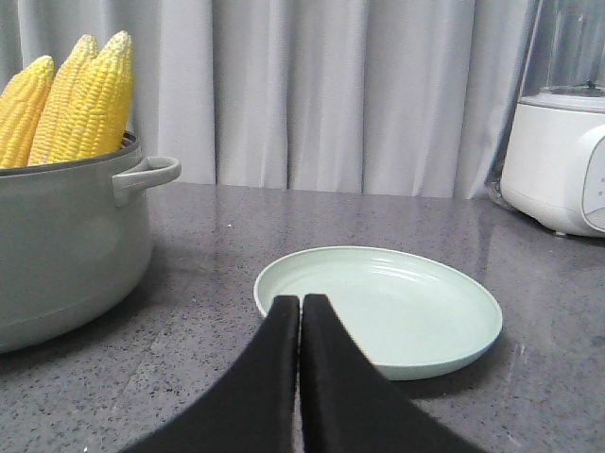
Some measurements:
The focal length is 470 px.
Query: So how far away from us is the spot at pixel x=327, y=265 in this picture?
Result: It's roughly 46.3 cm from the lens.
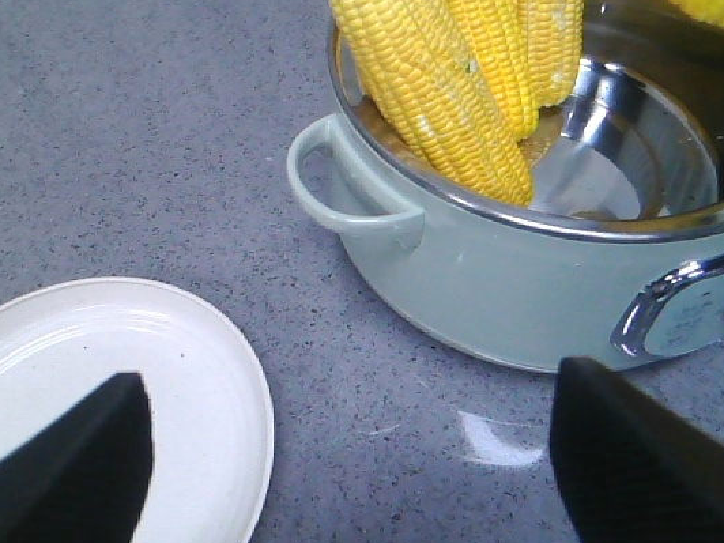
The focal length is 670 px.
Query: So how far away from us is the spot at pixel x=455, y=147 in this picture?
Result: It's roughly 30.4 cm from the lens.
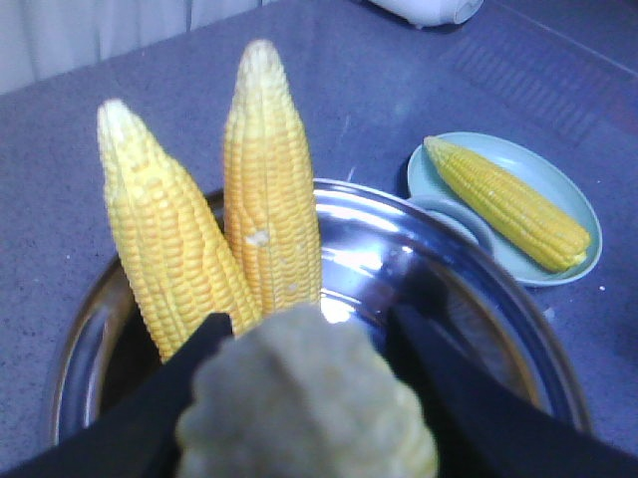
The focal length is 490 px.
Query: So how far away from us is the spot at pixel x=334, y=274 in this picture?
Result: It's roughly 31.9 cm from the lens.
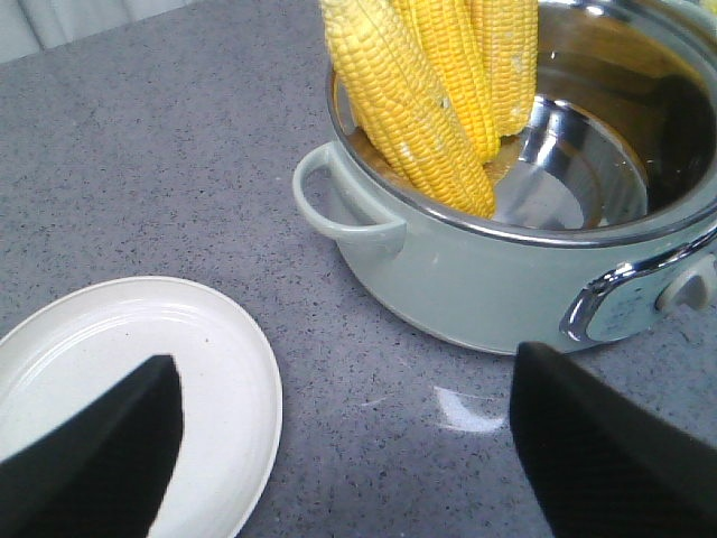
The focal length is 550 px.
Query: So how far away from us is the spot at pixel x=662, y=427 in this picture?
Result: It's roughly 8.4 cm from the lens.
